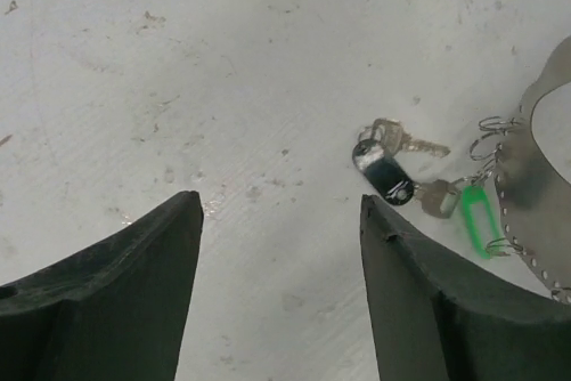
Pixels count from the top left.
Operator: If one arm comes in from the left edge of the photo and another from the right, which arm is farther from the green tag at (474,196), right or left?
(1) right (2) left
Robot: (2) left
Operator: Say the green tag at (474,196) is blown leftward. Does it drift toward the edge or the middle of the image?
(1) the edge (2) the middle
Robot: (2) the middle
